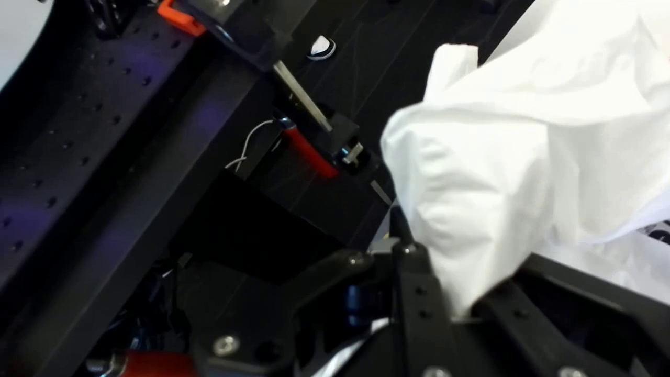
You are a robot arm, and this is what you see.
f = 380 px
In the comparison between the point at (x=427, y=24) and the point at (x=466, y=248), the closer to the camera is the point at (x=466, y=248).
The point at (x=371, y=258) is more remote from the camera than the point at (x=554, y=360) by 4.8 centimetres.
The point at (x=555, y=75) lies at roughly 13.3 centimetres from the camera.
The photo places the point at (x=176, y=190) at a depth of 17.9 centimetres.
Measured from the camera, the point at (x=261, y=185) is 139.5 centimetres away.
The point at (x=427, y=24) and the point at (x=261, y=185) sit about 86.0 centimetres from each other.
